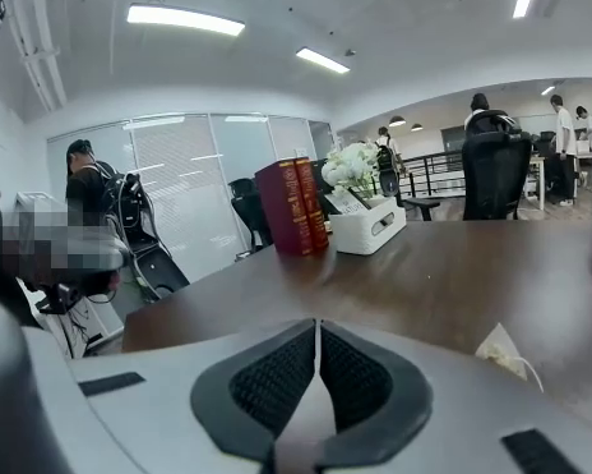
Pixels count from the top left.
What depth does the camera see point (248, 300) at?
403mm
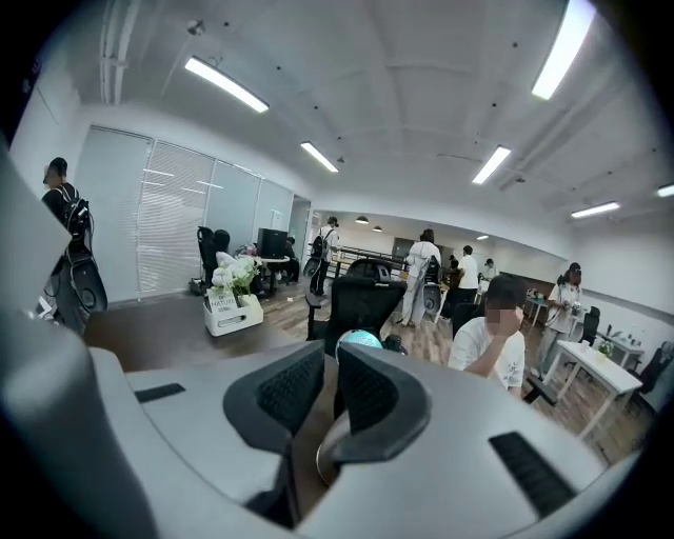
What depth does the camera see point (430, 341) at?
2074mm
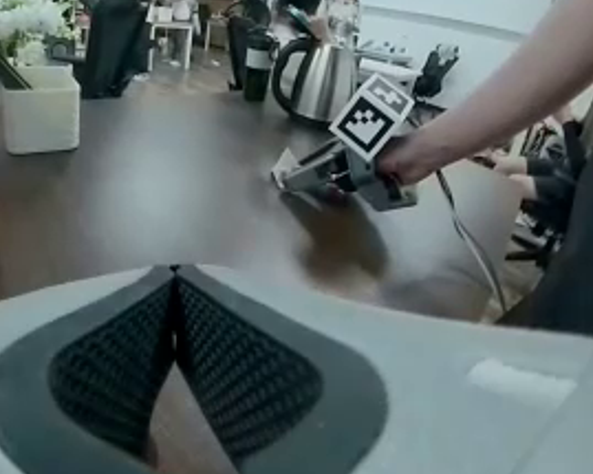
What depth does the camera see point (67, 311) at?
77mm
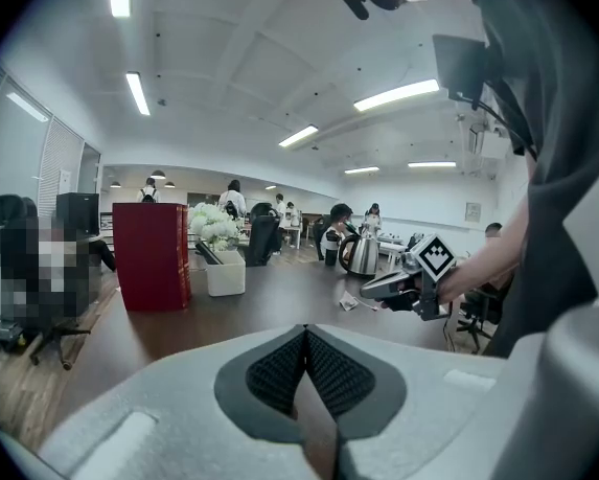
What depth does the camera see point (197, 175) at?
4170mm
